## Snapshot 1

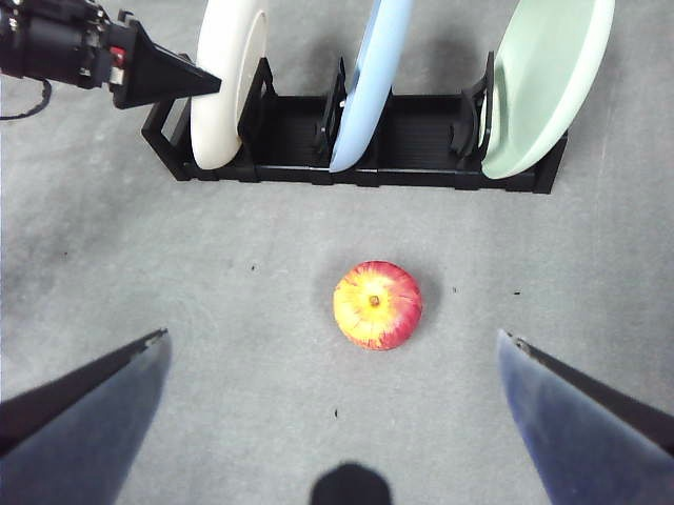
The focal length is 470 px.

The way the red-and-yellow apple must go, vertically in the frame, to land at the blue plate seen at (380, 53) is up.
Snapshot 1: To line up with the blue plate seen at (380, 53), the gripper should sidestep right.
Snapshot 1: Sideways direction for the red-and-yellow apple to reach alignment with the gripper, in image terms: left.
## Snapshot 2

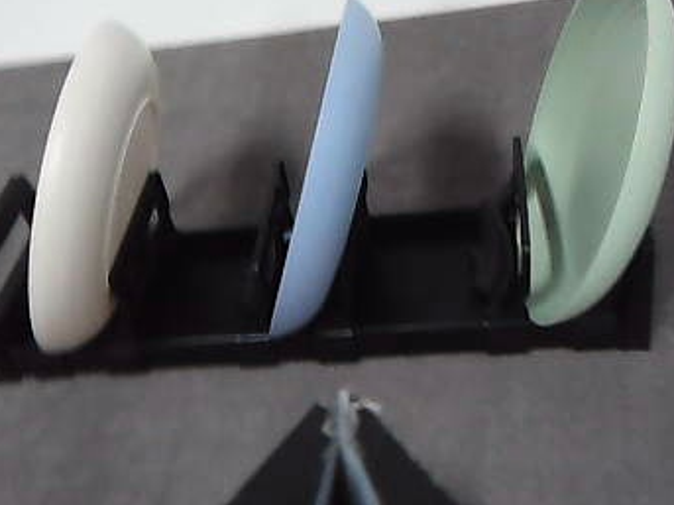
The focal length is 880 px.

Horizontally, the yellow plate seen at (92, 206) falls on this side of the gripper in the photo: left
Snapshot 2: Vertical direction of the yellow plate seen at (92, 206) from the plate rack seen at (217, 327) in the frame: up
